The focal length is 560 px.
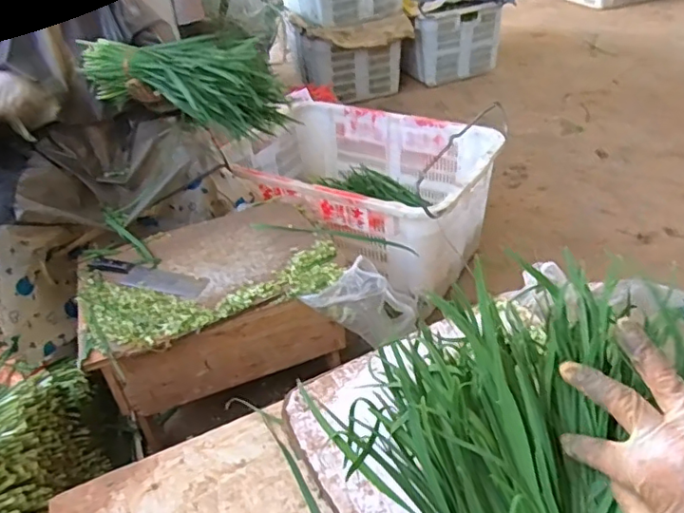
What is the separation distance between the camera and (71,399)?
1131 millimetres

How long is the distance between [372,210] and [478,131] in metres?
0.46

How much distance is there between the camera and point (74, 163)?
1358 millimetres

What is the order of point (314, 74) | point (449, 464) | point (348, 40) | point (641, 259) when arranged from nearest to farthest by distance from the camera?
point (449, 464) < point (641, 259) < point (348, 40) < point (314, 74)

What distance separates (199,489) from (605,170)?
176.9cm

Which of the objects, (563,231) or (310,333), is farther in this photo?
(563,231)

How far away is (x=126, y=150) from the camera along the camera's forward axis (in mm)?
1435

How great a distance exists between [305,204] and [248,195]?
148 millimetres

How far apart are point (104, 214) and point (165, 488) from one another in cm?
76.1

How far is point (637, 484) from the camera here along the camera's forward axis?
36.7cm

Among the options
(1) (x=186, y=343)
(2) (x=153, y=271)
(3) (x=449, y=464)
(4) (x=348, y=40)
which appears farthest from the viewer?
(4) (x=348, y=40)

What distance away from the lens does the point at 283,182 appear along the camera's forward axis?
1367mm

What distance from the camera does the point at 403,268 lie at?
1.35 meters

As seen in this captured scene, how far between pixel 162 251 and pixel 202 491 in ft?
2.03

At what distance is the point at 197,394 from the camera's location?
111.8 cm

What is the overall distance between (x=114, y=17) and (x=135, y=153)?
0.34 m

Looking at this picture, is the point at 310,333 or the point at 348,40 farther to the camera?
the point at 348,40

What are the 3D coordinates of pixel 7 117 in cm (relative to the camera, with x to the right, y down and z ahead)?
(-66.7, -27.7, 112.5)

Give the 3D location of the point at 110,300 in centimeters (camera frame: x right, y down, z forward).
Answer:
(-44.6, 8.5, 108.8)

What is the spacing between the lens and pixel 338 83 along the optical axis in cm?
265.3

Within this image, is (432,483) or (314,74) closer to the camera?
(432,483)

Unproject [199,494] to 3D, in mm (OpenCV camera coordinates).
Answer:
(-189, 317, 751)

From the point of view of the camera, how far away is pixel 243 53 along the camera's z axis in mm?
1108
